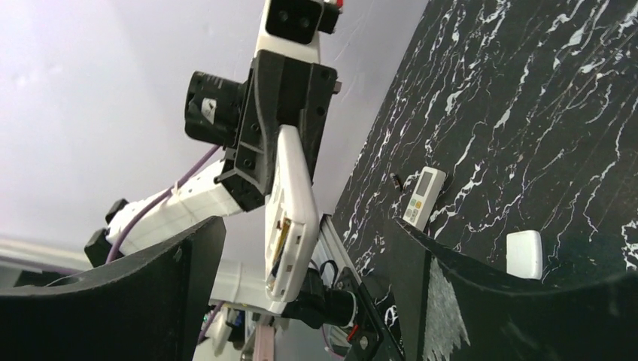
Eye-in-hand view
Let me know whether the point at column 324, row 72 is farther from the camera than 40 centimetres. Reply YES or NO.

NO

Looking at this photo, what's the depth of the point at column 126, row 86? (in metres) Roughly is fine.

Roughly 0.68 metres.

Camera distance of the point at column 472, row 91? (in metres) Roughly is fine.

Maybe 0.49 metres.

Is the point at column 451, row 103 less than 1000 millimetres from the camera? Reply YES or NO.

YES

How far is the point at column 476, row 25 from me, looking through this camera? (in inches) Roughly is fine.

About 21 inches.

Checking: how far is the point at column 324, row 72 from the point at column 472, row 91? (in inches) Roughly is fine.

Approximately 13 inches.

